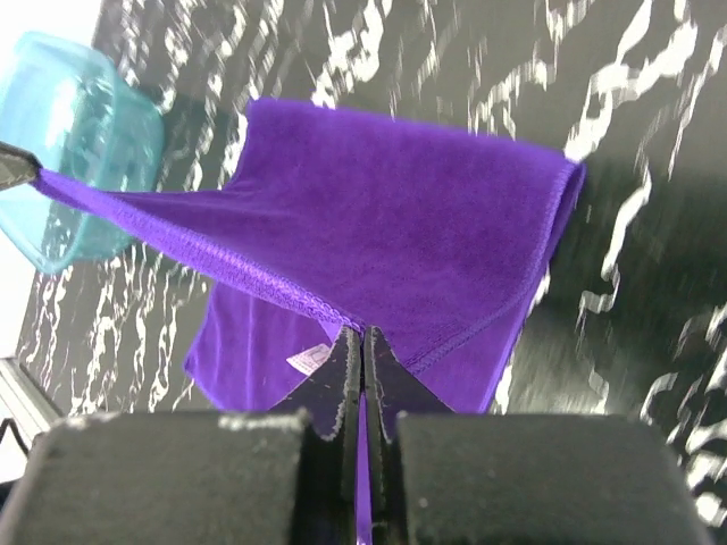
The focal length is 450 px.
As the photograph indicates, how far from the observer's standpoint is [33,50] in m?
0.61

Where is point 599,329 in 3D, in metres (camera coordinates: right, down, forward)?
(0.134, 0.030, 0.256)

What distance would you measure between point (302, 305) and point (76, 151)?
2.134 ft

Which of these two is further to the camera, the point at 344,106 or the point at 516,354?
the point at 344,106

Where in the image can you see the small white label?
(307, 360)

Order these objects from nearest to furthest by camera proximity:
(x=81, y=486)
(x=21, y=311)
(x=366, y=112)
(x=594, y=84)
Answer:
(x=81, y=486) < (x=594, y=84) < (x=366, y=112) < (x=21, y=311)

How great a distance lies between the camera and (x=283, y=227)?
355 millimetres

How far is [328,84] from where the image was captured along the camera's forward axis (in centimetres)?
38.7

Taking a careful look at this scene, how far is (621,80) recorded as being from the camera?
26.0cm

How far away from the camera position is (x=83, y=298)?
0.60m

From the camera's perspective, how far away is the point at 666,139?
24.5cm

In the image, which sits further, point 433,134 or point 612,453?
point 433,134

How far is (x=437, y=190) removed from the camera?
31.1cm

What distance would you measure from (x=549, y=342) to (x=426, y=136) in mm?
165

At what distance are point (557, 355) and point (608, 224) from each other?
0.08 meters

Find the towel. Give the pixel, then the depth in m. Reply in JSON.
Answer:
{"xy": [409, 227], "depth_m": 0.320}

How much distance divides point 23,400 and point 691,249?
84.7 cm

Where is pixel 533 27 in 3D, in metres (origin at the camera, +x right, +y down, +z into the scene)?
(0.110, -0.166, 0.292)

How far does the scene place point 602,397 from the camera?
0.25m
